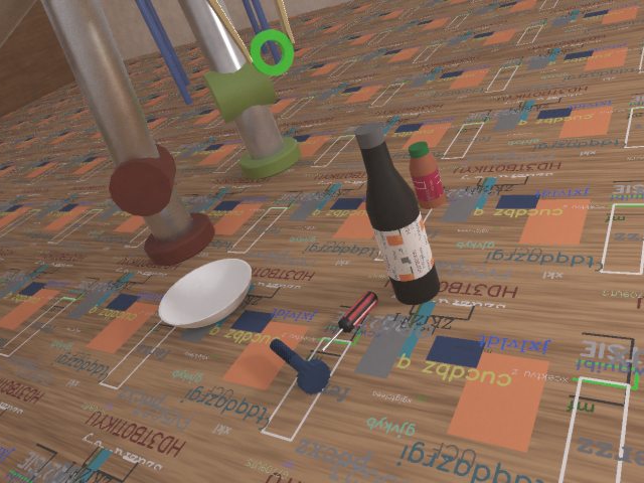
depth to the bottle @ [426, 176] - 799mm
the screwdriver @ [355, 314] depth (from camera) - 651mm
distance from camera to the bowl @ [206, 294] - 837mm
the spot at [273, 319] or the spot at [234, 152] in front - The spot at [273, 319]
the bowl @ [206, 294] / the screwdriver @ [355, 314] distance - 291mm
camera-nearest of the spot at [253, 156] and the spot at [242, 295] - The spot at [242, 295]
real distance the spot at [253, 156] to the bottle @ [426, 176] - 501mm
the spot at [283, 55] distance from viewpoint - 689mm
